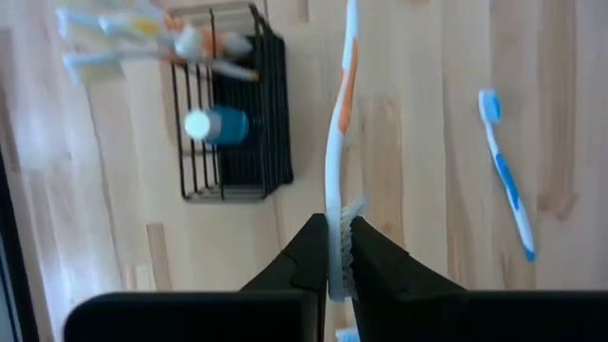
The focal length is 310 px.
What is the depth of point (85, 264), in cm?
38.9
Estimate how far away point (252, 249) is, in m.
0.359
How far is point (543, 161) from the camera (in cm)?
30.9
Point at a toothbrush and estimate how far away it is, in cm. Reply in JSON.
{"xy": [488, 96], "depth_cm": 29.7}
